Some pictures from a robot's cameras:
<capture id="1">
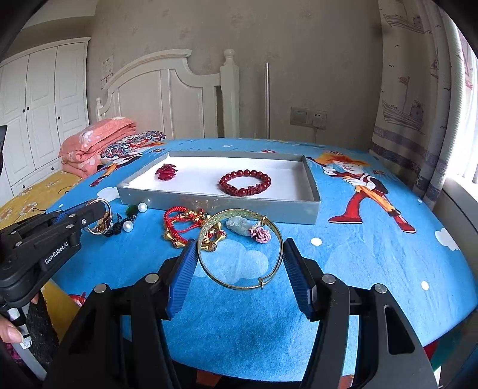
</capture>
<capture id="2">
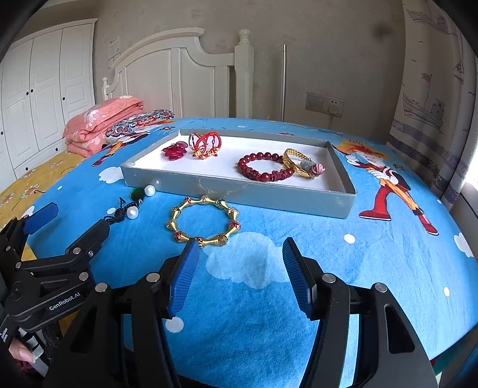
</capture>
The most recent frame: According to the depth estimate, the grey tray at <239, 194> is 19.0 cm from the camera.
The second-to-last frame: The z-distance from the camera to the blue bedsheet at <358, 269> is 14.4 cm.
